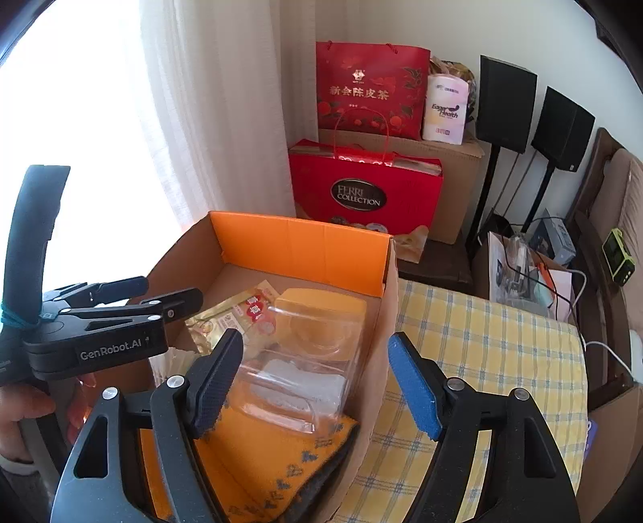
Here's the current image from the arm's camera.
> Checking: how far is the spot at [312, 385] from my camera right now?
7.9 in
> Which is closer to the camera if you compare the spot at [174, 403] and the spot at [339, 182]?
The spot at [174, 403]
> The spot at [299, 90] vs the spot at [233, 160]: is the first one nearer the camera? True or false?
False
